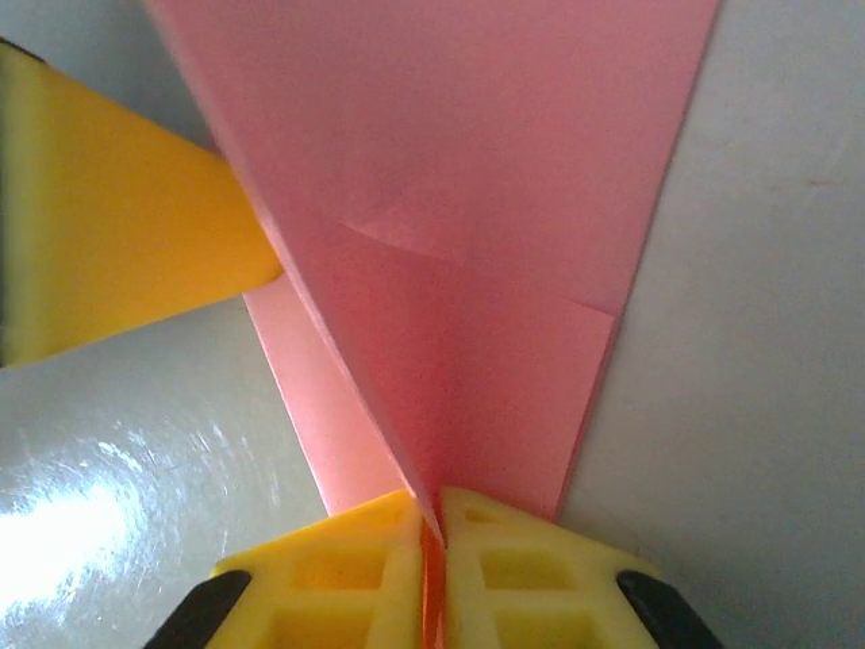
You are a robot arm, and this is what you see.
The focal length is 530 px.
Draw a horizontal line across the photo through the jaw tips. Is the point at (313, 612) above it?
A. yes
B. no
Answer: B
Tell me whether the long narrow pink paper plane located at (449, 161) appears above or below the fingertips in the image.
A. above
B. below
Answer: A
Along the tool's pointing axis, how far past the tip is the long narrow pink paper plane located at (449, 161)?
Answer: 18 mm
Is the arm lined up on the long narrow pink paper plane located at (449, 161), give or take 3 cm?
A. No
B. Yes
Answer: A
